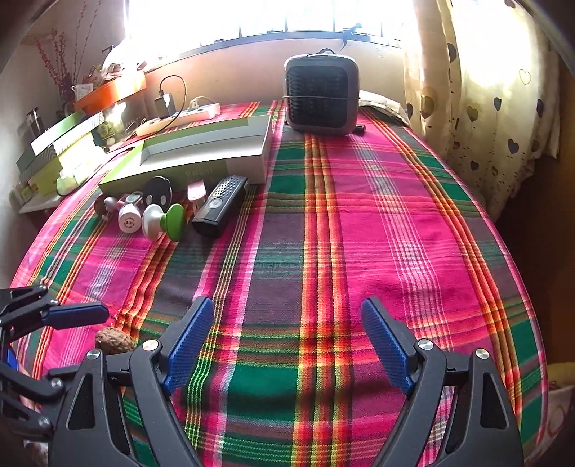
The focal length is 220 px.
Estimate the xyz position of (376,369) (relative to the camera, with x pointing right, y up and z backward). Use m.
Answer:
(0.050, -0.076, -0.100)

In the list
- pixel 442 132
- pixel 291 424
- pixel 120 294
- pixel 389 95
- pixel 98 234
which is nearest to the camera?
pixel 291 424

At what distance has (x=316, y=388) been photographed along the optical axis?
0.317ft

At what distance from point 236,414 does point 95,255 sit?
220 mm

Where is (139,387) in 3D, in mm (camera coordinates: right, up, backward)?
(-45, -46, -44)

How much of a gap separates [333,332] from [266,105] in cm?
56.6

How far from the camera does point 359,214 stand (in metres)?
0.191

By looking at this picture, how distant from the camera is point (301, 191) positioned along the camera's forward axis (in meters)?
0.219

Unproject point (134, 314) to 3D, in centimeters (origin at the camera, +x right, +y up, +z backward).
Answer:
(-11.7, -6.1, -13.1)

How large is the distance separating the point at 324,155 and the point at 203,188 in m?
0.160

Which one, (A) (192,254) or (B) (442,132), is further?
(B) (442,132)

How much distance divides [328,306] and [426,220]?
131 mm

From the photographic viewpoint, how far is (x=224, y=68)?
0.529 meters

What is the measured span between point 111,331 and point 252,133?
322 millimetres

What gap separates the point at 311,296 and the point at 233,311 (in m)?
0.052

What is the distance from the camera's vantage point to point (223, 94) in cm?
58.7

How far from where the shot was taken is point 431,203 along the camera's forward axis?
198mm

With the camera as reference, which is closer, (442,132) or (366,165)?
(366,165)

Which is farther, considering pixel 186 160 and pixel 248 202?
pixel 186 160

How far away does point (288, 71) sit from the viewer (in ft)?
0.880

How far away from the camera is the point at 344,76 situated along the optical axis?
243 millimetres

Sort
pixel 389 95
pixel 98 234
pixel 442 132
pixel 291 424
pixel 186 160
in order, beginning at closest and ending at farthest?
pixel 291 424 → pixel 98 234 → pixel 186 160 → pixel 442 132 → pixel 389 95

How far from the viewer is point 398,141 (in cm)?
31.5
